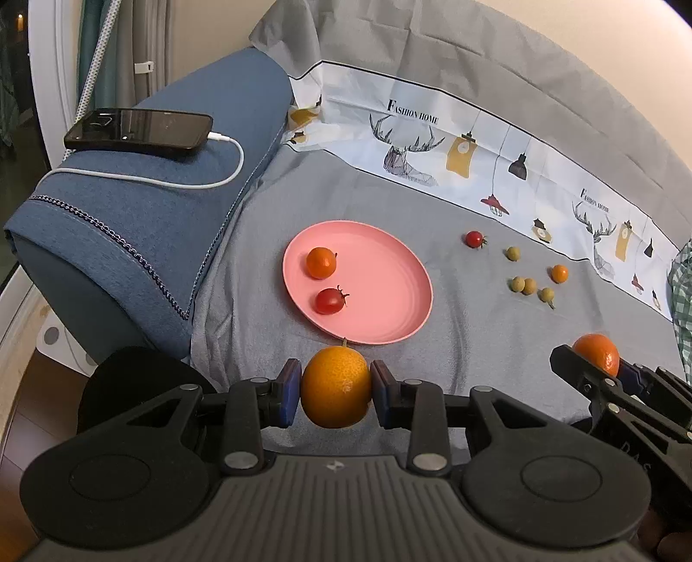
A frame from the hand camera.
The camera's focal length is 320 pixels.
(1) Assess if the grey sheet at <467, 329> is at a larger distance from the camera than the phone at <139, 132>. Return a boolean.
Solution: True
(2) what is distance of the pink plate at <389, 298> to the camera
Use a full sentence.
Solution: In this image, the depth of the pink plate at <389, 298> is roughly 42.1 centimeters.
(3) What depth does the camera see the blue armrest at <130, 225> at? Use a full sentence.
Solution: In this image, the depth of the blue armrest at <130, 225> is roughly 21.8 centimeters.
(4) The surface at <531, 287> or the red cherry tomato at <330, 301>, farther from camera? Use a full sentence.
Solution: Out of the surface at <531, 287> and the red cherry tomato at <330, 301>, the one further from the camera is the surface at <531, 287>.
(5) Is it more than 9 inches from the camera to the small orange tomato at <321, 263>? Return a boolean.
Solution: True
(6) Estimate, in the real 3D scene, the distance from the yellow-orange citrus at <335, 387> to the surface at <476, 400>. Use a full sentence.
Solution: The yellow-orange citrus at <335, 387> and the surface at <476, 400> sit about 5.8 centimeters from each other.
